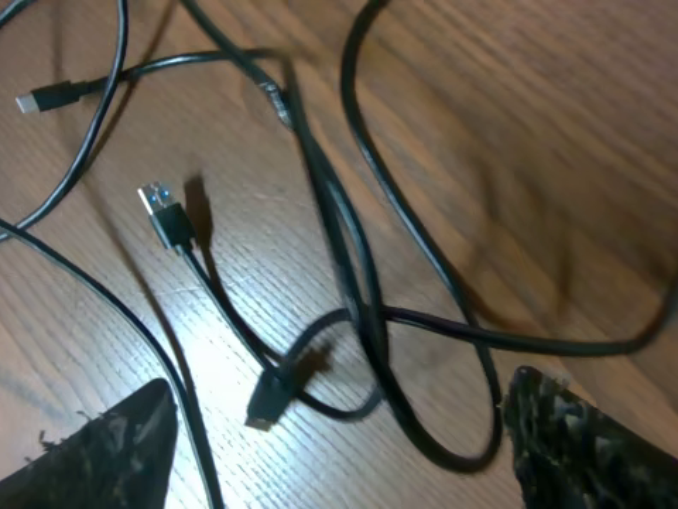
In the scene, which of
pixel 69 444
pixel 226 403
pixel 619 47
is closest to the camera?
pixel 69 444

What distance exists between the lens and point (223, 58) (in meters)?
0.21

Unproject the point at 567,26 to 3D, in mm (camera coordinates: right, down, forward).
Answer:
(92, -92, 185)

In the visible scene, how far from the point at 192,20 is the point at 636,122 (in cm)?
20.0

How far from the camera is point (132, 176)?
0.735 feet

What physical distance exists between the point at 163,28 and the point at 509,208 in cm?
18.3

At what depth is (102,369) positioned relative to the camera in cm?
22.8

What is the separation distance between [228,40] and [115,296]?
136mm

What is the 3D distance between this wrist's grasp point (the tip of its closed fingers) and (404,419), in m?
0.12

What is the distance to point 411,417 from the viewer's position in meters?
0.20

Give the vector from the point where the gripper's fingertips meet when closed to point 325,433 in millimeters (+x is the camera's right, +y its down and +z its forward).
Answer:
(-4, 46, 111)

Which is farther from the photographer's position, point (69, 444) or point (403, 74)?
point (403, 74)

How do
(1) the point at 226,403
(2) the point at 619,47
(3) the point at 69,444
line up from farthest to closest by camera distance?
(1) the point at 226,403, (2) the point at 619,47, (3) the point at 69,444

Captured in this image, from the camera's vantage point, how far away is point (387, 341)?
0.20 m

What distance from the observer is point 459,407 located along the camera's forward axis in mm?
195

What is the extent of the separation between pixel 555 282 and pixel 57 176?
0.24 meters

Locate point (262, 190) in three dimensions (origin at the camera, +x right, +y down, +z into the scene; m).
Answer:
(-0.036, -0.030, 0.211)

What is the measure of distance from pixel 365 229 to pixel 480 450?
0.10 m

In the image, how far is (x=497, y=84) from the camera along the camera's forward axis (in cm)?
19.1

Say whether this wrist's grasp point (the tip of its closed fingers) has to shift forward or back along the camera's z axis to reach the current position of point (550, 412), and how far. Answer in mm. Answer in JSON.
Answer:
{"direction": "back", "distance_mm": 18}

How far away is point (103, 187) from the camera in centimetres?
22.7

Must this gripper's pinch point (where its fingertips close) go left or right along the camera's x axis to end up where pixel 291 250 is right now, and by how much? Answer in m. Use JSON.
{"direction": "left", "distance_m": 0.019}

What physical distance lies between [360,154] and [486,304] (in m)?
0.08

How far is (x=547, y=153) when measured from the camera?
0.19 metres

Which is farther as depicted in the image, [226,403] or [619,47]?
[226,403]

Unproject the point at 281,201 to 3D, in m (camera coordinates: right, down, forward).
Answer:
(-0.026, -0.024, 0.209)

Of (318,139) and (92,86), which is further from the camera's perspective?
(92,86)
